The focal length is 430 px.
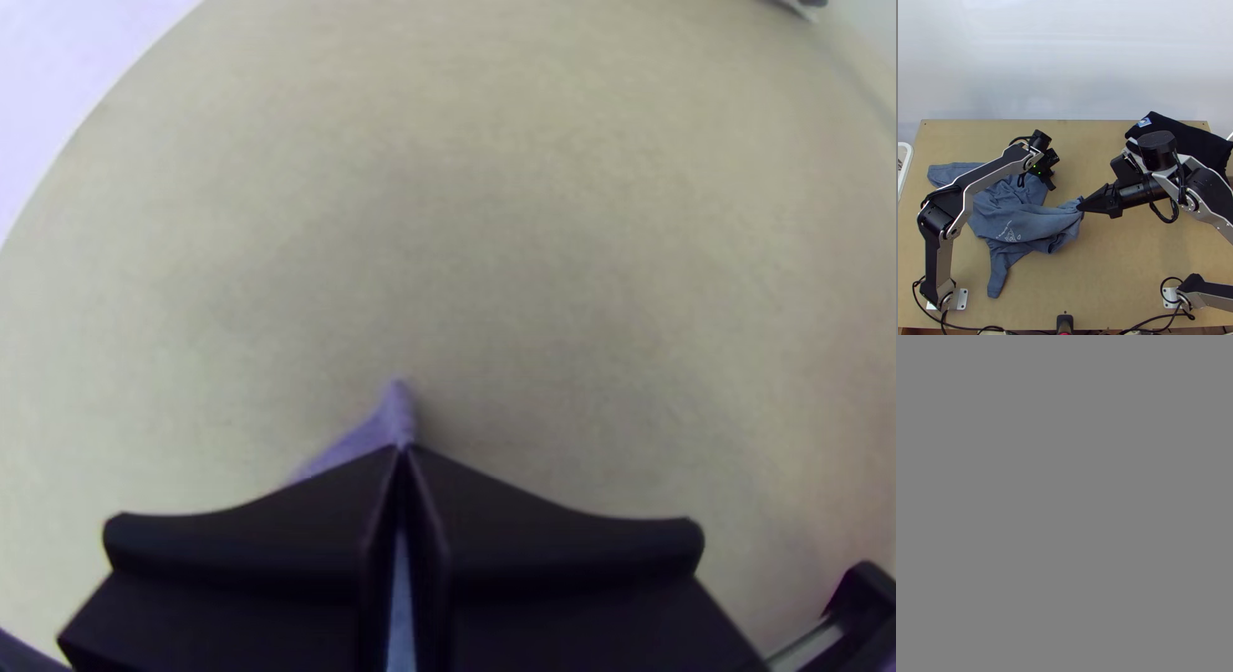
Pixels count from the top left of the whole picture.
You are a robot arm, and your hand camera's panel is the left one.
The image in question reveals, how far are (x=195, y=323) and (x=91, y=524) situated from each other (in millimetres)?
98

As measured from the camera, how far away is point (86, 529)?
0.114 metres

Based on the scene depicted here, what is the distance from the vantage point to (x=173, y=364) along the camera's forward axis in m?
0.130

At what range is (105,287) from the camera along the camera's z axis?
0.452 feet

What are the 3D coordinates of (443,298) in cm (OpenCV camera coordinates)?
(-0.1, -1.2, 13.6)

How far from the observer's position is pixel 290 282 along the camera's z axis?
0.137 metres

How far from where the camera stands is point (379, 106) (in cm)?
15.5

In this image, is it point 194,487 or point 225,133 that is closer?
point 194,487

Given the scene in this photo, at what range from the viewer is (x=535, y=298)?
13.6cm

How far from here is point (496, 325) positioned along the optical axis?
0.134 meters

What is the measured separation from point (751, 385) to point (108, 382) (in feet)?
0.801

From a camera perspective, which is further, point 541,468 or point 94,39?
point 94,39

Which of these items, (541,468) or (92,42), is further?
(92,42)

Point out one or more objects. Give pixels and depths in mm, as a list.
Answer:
- shirt (398, 412): 124 mm

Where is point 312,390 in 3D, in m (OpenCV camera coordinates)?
(-0.042, 0.017, 0.129)

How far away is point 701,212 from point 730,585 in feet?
0.463

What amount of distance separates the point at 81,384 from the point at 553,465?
18.3cm

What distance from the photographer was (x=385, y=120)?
6.03 inches
